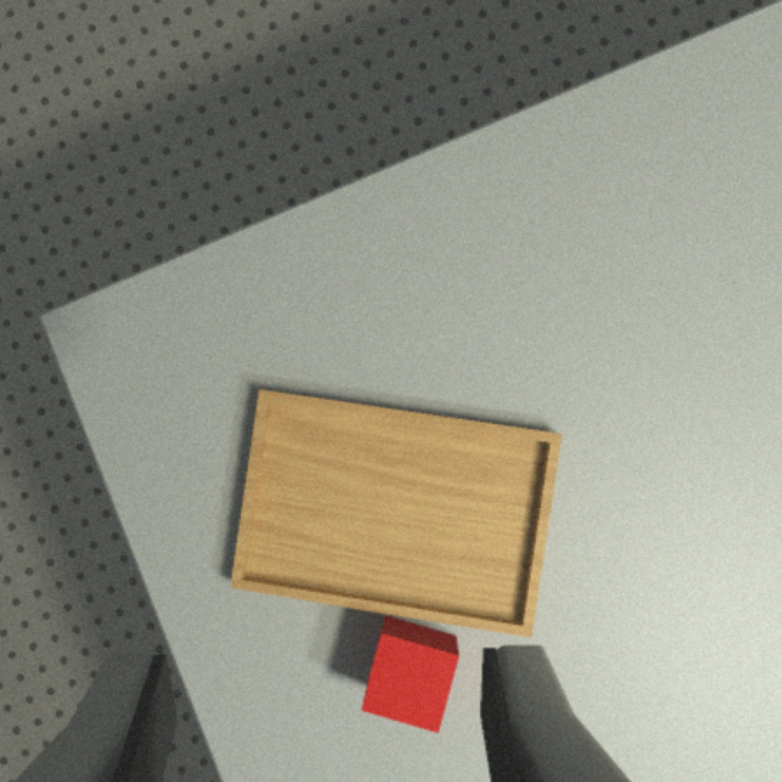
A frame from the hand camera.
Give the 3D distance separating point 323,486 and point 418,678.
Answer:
114 mm
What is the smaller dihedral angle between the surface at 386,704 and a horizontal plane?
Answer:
0 deg
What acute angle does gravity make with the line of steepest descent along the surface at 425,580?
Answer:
90 deg
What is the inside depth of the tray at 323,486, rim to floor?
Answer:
10 mm
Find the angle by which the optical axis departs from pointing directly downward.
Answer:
3 deg
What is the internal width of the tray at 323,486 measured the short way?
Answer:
99 mm
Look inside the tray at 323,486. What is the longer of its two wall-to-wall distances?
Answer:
154 mm
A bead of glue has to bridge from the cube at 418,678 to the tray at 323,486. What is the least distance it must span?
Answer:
4 mm
